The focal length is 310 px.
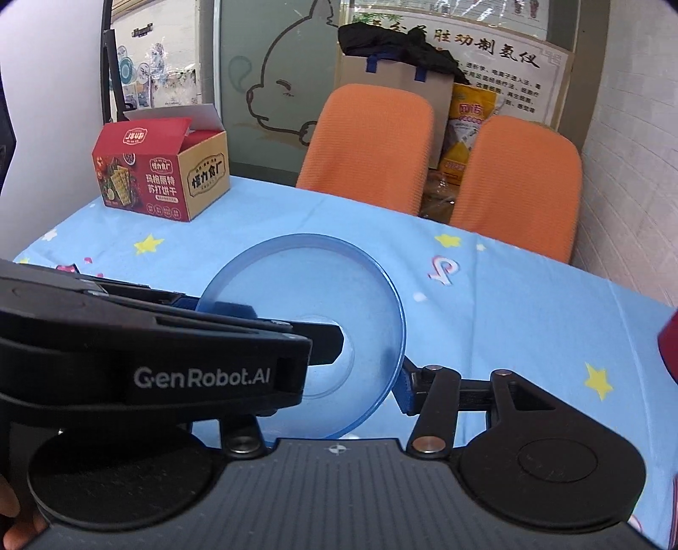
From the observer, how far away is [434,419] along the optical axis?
0.068 meters

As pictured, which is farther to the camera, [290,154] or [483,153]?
[290,154]

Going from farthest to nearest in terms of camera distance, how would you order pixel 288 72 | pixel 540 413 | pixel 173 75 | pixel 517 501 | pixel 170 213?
pixel 173 75 → pixel 288 72 → pixel 170 213 → pixel 540 413 → pixel 517 501

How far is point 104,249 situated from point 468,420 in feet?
1.663

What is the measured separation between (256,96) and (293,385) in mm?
1693

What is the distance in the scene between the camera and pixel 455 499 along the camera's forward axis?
0.040 meters

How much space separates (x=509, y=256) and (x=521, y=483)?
0.449 meters

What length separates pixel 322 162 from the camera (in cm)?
90.9

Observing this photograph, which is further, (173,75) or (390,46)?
(173,75)

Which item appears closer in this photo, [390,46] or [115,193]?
[115,193]

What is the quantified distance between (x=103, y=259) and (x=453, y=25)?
133.6 cm

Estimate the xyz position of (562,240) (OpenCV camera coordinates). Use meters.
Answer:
(0.648, -0.105, 0.747)

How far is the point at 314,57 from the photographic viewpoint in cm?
119.7

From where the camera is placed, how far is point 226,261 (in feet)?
1.230

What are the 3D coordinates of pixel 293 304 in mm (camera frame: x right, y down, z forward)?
(-22, 14, 159)

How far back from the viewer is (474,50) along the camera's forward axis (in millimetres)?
914

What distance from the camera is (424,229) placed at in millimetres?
459

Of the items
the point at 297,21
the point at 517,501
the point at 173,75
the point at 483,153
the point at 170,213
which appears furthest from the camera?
the point at 173,75

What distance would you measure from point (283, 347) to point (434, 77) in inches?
45.45

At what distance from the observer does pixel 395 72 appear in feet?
3.091

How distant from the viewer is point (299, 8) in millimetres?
1057

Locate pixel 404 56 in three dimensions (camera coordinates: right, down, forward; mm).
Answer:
(233, -769, 897)

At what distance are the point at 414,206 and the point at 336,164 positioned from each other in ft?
0.863
